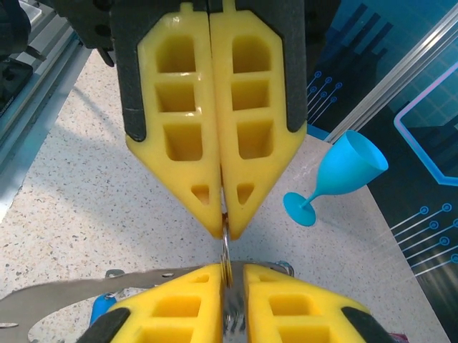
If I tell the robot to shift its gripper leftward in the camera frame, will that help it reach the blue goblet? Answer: no
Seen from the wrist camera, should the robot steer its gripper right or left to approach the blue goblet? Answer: right
